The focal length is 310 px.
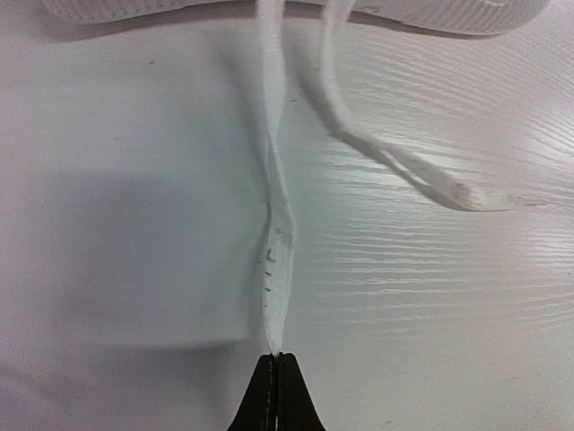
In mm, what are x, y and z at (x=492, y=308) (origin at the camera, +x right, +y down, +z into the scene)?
(98, 44, 111)

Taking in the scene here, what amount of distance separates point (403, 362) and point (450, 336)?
0.079 feet

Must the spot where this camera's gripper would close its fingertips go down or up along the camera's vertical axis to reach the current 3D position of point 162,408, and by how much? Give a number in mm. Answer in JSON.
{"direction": "down", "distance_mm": 31}

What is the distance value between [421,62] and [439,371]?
0.435 ft

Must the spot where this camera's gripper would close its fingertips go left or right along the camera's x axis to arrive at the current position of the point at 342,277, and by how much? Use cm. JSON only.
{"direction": "right", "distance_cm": 2.3}

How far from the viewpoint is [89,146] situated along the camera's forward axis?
0.328 ft

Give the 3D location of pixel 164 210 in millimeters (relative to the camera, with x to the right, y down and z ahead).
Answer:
(-40, 0, 103)

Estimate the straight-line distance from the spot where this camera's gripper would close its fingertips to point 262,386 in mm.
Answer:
22

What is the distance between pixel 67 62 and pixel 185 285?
10.6 centimetres

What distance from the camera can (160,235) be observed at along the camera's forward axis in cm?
10.3

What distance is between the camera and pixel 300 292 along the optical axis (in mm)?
106

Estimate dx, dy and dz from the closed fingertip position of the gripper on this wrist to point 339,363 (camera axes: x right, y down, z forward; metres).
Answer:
(0.024, 0.007, 0.015)

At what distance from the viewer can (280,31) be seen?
0.10 meters

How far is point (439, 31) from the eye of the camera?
10.5cm

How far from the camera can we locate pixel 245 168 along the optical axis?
0.10 m

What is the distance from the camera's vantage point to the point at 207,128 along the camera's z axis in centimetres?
10.2

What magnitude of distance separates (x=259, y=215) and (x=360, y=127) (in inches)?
1.90

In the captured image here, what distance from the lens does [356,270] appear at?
0.11 metres

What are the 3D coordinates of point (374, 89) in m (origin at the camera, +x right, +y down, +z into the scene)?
(0.036, -0.045, 0.105)

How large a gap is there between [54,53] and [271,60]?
9.7cm

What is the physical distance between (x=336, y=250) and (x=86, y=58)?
0.13 metres

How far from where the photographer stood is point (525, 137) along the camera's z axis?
109 millimetres
